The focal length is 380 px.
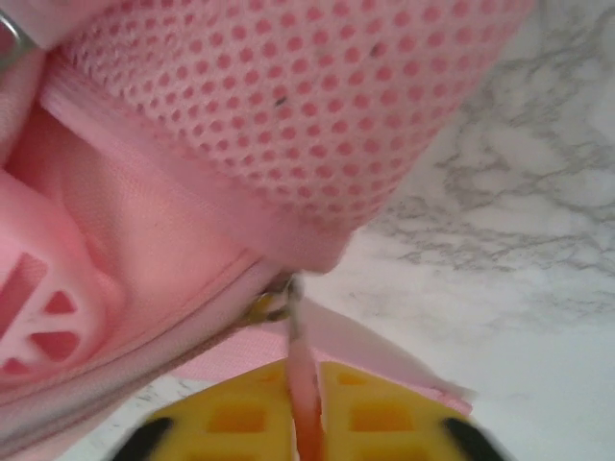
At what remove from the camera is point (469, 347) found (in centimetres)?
14.2

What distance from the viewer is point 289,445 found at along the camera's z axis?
0.186ft

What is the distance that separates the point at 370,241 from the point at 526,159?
2.16 inches

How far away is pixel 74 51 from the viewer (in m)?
0.085

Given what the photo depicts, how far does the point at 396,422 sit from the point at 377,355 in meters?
0.075

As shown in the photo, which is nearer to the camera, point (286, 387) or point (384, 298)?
point (286, 387)

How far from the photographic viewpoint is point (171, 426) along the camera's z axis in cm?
6.1

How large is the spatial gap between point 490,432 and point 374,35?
0.524 feet

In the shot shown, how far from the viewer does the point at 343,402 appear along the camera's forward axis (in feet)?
0.227

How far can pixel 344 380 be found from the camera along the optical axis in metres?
0.079

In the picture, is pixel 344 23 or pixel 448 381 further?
pixel 448 381

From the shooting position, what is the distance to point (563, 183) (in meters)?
0.120

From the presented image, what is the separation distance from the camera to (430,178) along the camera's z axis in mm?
120

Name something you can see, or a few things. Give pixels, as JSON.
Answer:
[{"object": "mesh side pocket", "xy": [288, 106]}, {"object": "metal slider", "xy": [274, 305]}]

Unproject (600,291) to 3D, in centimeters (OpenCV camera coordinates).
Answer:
(10.3, 2.1, 13.3)

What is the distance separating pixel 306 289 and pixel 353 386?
6.1 cm

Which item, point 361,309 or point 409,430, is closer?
point 409,430

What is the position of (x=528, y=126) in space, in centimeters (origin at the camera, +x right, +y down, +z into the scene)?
(6.7, -3.3, 11.4)
